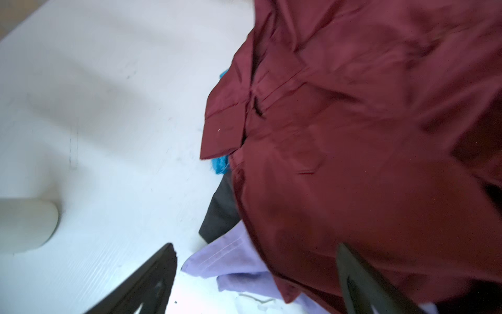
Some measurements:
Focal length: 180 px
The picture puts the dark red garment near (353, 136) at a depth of 5.9 in.
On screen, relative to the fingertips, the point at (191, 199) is higher.
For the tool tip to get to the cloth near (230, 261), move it 0.9 in to the left, 3.2 in down and 2.0 in forward.
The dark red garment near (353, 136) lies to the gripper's right.
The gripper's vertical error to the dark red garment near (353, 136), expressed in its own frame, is 1.3 in up.
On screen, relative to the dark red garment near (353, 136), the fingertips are lower.
